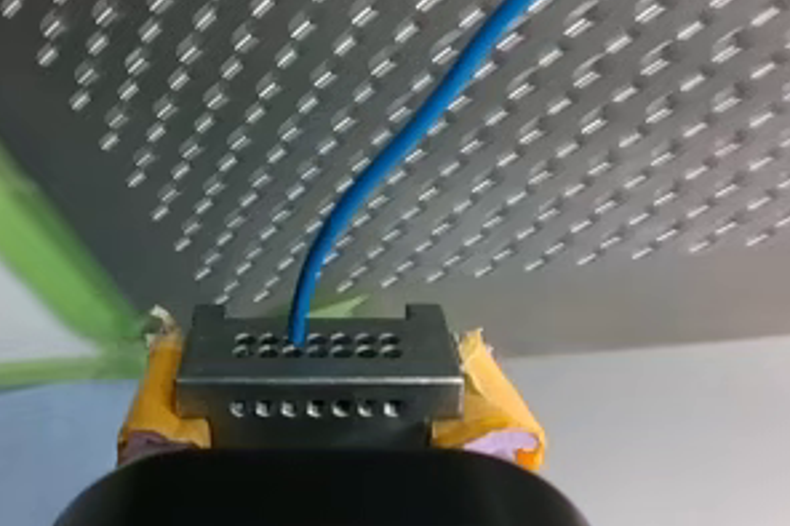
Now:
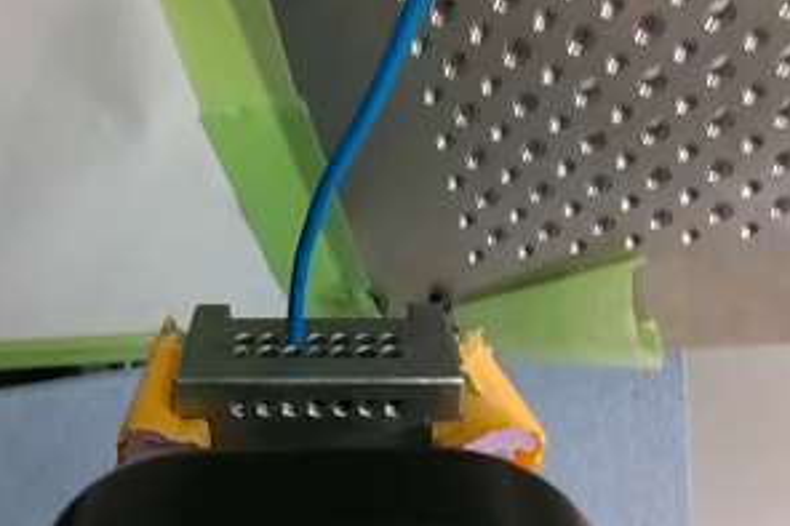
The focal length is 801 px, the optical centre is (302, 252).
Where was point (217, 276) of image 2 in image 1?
[6, 322]
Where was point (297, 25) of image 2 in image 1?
[3, 126]
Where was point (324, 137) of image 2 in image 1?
[59, 212]
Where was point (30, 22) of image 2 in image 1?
out of view
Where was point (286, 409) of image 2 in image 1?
moved
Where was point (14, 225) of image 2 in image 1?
out of view
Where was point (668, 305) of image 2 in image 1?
hidden
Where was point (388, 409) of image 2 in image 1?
moved
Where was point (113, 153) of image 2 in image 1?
out of view
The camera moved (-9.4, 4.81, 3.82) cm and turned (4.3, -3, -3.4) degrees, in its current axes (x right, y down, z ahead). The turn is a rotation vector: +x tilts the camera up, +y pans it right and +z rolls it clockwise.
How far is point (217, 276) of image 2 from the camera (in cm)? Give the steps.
Match in image 1: (6, 322)
Lens distortion: small
With the camera's turn undone = (6, 322) rotated by (-4.3, 3, 3.4) degrees = (45, 365)
Shift in x = 45 − 217 = -172 px
Pixels from centre = 45 − 302 = -257 px
Depth = (focal length × move right − pixels from centre × move ahead) ÷ shift = (801 × (-9.4) − (-257) × 3.82) ÷ (-172) = (-7529.4 − (-981.74)) ÷ (-172) = -6547.66 ÷ (-172) = 38.1 cm
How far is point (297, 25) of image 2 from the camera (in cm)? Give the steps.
Match in image 1: (3, 126)
Lens distortion: small
With the camera's turn undone = (3, 126) rotated by (-4.3, 3, 3.4) degrees = (58, 173)
Shift in x = 58 − 297 = -239 px
Pixels from centre = 58 − 302 = -244 px
Depth = (focal length × move right − pixels from centre × move ahead) ÷ shift = (801 × (-9.4) − (-244) × 3.82) ÷ (-239) = (-7529.4 − (-932.08)) ÷ (-239) = -6597.32 ÷ (-239) = 27.6 cm
